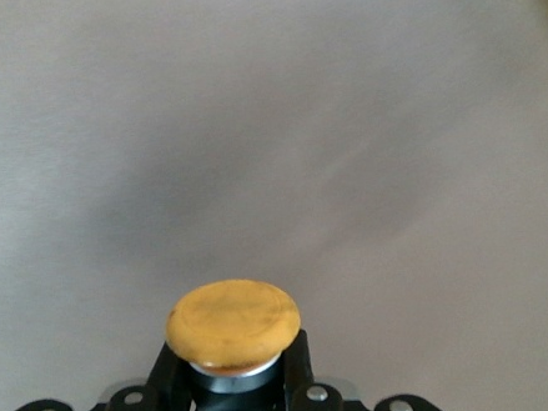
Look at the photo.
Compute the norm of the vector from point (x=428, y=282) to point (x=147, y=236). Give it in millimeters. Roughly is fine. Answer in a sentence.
The straight-line distance between point (x=428, y=282) and point (x=147, y=236) is 156 mm.
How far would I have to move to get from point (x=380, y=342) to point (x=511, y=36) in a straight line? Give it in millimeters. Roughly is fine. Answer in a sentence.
Point (x=380, y=342) and point (x=511, y=36) are 180 mm apart.
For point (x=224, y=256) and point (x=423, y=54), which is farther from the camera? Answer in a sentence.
Between point (x=224, y=256) and point (x=423, y=54), the greater distance from the camera belongs to point (x=224, y=256).
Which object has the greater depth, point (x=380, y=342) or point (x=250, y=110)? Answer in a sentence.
Of point (x=380, y=342) and point (x=250, y=110), the one with the larger depth is point (x=380, y=342).
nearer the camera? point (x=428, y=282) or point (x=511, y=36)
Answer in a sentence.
Of point (x=428, y=282) and point (x=511, y=36), nearest the camera position is point (x=511, y=36).
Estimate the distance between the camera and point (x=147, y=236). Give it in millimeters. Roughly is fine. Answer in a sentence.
The camera sees point (x=147, y=236) at a depth of 254 mm.
